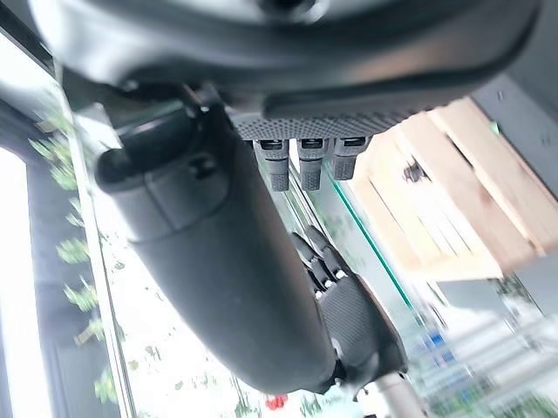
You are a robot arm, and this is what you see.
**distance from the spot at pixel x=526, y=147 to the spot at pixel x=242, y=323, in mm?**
about 503 millimeters

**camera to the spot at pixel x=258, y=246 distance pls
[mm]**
about 70 millimeters

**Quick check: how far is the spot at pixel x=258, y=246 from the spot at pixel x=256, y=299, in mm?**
about 16 millimeters

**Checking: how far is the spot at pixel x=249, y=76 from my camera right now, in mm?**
about 49 millimeters

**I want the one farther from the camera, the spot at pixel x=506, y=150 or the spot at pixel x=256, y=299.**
the spot at pixel x=506, y=150

